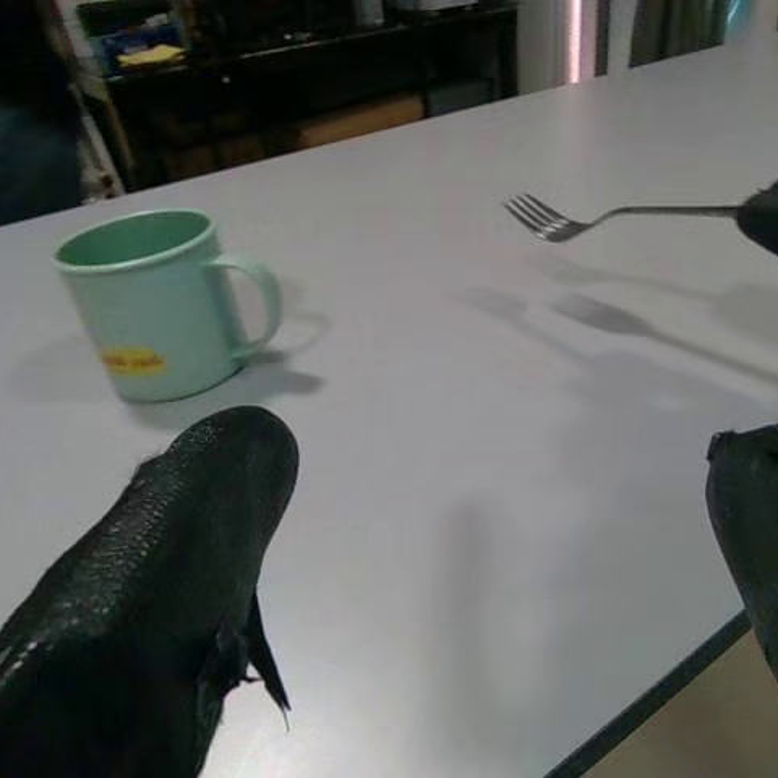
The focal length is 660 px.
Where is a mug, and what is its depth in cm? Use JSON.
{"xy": [145, 274], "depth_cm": 30.0}
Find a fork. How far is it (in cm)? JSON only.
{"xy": [556, 234], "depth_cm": 43.8}
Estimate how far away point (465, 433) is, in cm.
30.1
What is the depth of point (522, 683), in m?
0.202
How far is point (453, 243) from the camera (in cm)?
47.0
